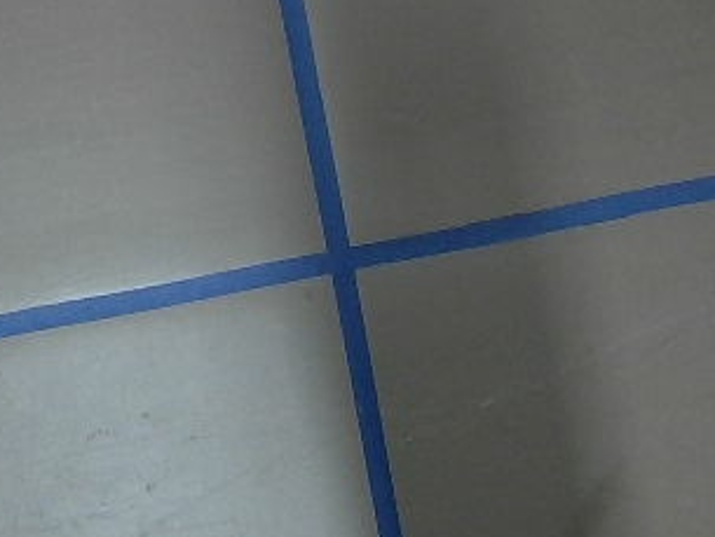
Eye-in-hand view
[INFO] measured depth of the spot at pixel (570,141): 47 centimeters
[INFO] the spot at pixel (570,141) → the spot at pixel (683,463) length: 15 centimeters
[INFO] the spot at pixel (683,463) distance from viewpoint: 49 centimeters
[INFO] lens-to-spot at pixel (29,341) distance: 46 centimeters
